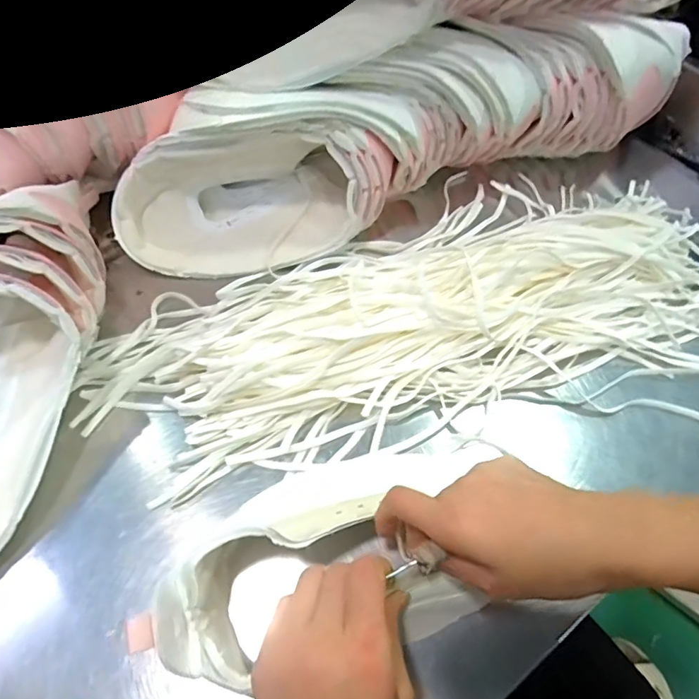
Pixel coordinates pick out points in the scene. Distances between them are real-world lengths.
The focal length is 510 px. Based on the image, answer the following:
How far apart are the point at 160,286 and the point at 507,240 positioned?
333 mm

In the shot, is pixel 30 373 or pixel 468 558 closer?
pixel 468 558

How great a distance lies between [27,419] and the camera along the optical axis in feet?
1.28

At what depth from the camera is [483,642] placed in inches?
13.42

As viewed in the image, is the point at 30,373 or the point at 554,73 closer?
the point at 30,373

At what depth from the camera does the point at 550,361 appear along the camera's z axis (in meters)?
0.42

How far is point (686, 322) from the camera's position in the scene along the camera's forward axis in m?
0.47

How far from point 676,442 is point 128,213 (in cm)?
53.1

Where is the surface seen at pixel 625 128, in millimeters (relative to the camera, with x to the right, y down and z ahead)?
(298, -239, 548)

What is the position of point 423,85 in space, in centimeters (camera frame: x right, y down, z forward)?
(6.7, -24.0, 46.3)

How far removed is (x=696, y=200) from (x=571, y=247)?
0.829ft

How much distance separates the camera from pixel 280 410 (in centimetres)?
41.4

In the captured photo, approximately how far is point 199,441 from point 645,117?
0.57 m

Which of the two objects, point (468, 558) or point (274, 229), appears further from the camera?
point (274, 229)

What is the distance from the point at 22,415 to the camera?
15.51 inches

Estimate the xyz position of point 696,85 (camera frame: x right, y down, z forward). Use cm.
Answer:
(39.3, -29.8, 57.4)

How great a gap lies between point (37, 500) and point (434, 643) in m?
0.31

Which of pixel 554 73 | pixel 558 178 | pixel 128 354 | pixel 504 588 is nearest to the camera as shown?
pixel 504 588

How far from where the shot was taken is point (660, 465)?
0.42m

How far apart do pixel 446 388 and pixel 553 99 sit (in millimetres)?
323

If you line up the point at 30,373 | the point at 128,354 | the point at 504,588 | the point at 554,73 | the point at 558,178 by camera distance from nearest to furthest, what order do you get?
the point at 504,588, the point at 30,373, the point at 128,354, the point at 554,73, the point at 558,178

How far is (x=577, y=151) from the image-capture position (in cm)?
58.1

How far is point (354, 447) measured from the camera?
407 mm
